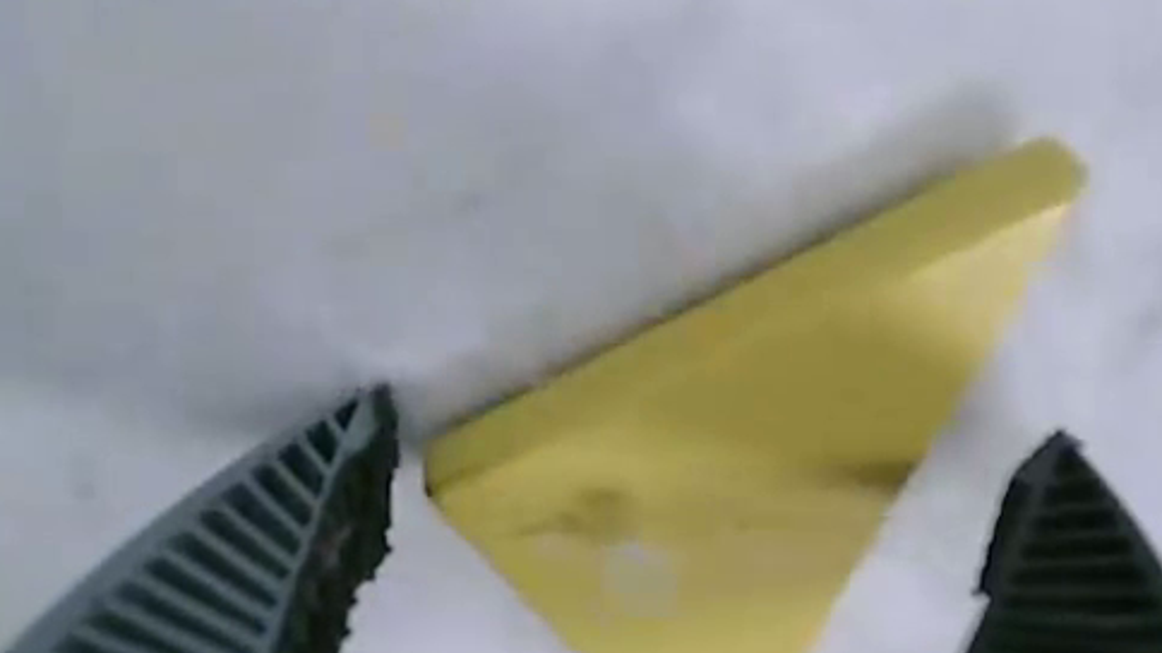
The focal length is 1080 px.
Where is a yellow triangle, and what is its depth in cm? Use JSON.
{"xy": [678, 498], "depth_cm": 11.5}
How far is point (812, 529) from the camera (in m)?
0.12
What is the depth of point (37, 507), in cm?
12.3
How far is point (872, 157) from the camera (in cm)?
10.2
